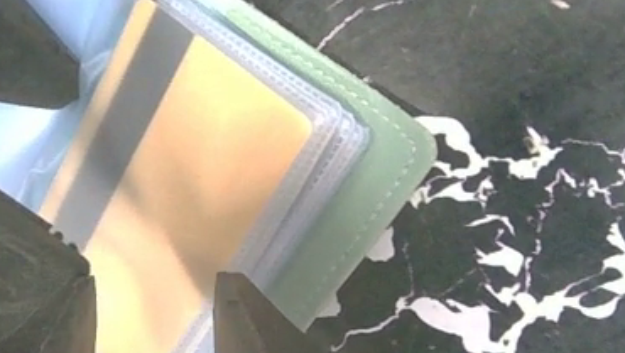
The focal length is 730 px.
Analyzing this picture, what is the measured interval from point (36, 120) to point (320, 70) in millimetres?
81

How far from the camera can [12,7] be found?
0.551ft

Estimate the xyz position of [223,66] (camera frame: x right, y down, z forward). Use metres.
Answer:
(-0.020, -0.024, 0.162)

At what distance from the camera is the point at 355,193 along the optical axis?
0.164 m

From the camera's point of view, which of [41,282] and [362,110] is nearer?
[41,282]

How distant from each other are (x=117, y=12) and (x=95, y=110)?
25 millimetres

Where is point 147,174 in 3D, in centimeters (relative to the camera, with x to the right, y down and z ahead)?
(-4.0, 0.0, 17.3)

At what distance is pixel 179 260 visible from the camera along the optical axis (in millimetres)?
173

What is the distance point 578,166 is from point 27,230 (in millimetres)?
104

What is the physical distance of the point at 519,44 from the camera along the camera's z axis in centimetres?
15.2

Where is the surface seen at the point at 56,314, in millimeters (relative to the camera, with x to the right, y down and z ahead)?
(-40, 22, 108)

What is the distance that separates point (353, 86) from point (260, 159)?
0.025 meters

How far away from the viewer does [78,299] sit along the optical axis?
117mm

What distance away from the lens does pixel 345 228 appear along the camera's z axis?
0.167m

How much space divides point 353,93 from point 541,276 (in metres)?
0.053

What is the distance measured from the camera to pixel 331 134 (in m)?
0.157

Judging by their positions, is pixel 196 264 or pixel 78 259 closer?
pixel 78 259

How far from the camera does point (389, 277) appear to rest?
0.169m

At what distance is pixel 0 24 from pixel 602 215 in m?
0.137

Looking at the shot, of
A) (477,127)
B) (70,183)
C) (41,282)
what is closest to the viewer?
(41,282)

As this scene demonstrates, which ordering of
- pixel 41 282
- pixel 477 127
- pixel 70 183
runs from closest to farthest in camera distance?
1. pixel 41 282
2. pixel 477 127
3. pixel 70 183

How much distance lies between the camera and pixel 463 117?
0.157m
